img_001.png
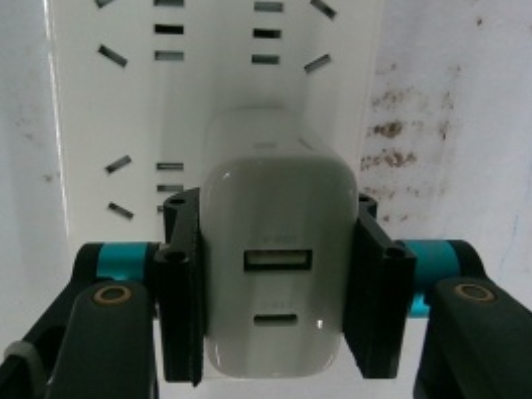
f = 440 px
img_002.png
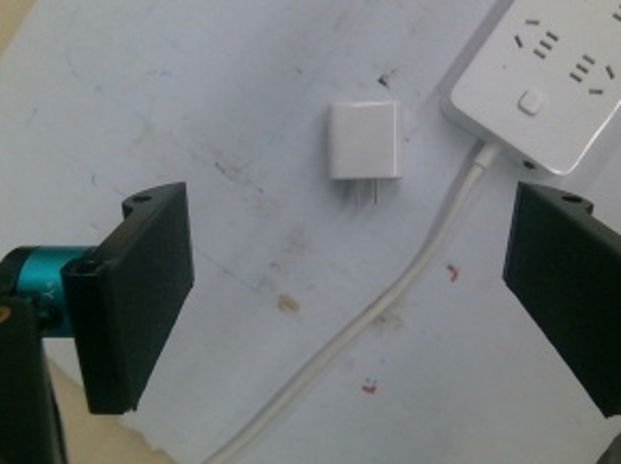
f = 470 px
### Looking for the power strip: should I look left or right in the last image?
Right.

